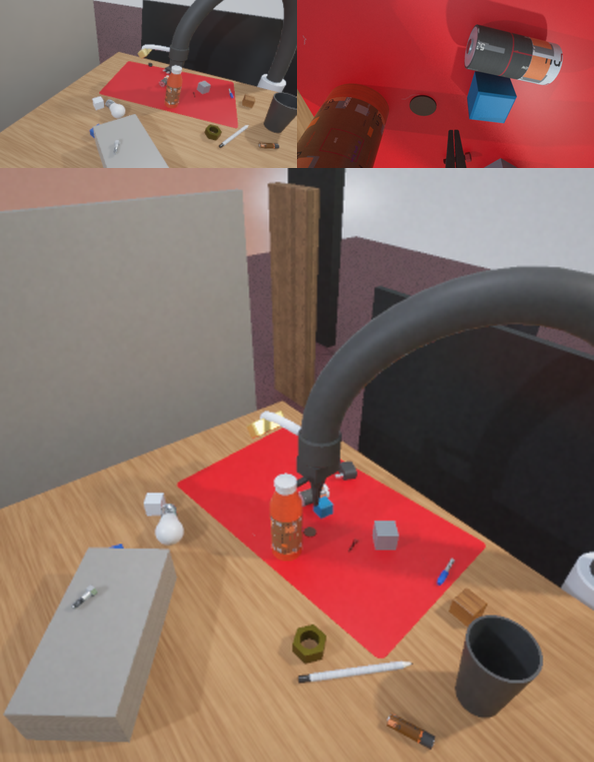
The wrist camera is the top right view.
[INFO] depth to the spot at (x=307, y=14): 13.0 centimeters
[INFO] distance camera to the cube at pixel (x=490, y=97): 13.6 centimeters
[INFO] the coin at pixel (x=422, y=105) depth (from camera): 17.2 centimeters
[INFO] distance from camera to the battery at pixel (x=512, y=55): 11.8 centimeters
[INFO] the spot at (x=360, y=42) depth estimate: 14.1 centimeters
